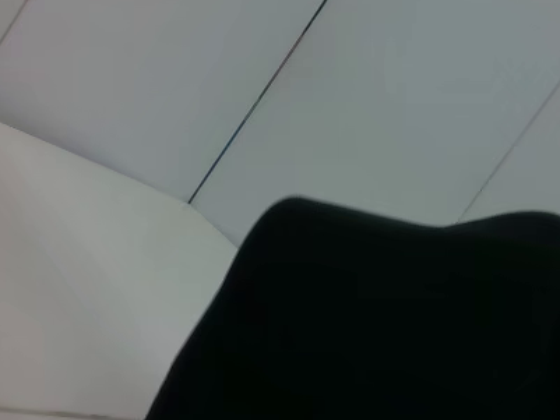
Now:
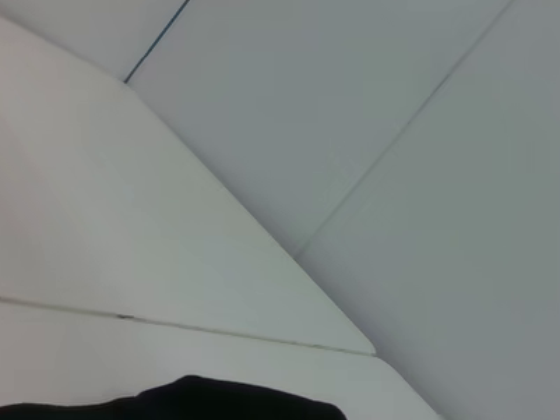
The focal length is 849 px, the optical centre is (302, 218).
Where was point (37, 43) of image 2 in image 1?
[108, 176]
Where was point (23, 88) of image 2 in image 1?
[99, 219]
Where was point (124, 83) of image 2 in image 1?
[188, 203]
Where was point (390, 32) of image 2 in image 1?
[431, 140]
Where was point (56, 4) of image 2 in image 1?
[124, 139]
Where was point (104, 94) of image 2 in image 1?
[170, 216]
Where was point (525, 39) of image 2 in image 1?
out of view
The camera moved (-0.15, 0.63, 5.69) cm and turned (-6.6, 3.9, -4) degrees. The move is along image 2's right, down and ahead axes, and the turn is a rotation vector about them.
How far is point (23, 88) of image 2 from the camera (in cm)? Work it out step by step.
In image 1: (99, 219)
Lens distortion: small
Corrected for the turn = (99, 219) rotated by (6.6, -3.9, 4) degrees = (39, 103)
Disparity in x = 39 - 23 = 16 px
Pixels from centre = 39 - 302 = -263 px
Depth = (focal length * move right - pixels from centre * move ahead) / disparity = (849 * (-0.15) - (-263) * 5.69) / 16 = (-127.35 - (-1496.47)) / 16 = 1369.12 / 16 = 85.6 cm
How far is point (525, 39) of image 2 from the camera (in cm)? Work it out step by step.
In image 1: out of view, so can't triangulate
Depth by eye ≈ 94.9 cm
